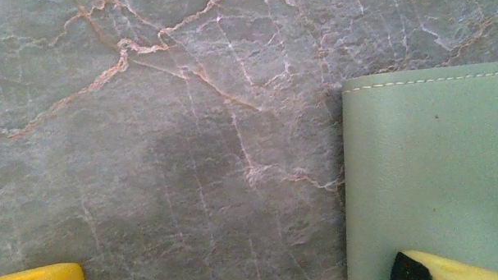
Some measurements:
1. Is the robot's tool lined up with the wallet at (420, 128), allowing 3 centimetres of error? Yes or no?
no
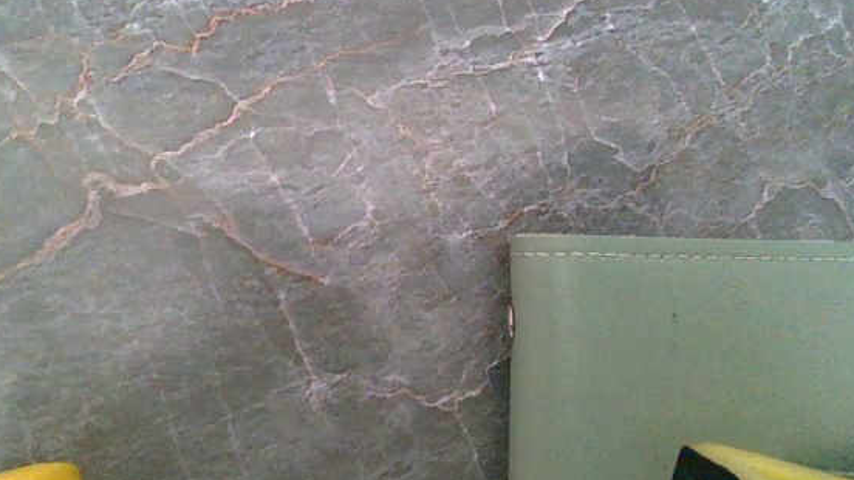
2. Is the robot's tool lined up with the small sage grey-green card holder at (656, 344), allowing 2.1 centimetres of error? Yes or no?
no
